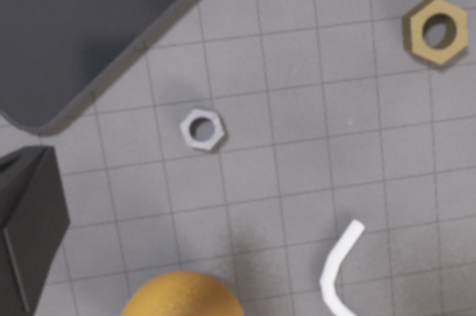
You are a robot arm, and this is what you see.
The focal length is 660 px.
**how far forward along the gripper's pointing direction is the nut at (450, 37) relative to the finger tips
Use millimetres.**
121 mm

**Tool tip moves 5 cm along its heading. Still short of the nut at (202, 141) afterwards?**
yes

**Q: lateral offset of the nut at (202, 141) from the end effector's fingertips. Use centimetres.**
3.8 cm to the left

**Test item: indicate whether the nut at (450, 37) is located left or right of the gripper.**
right

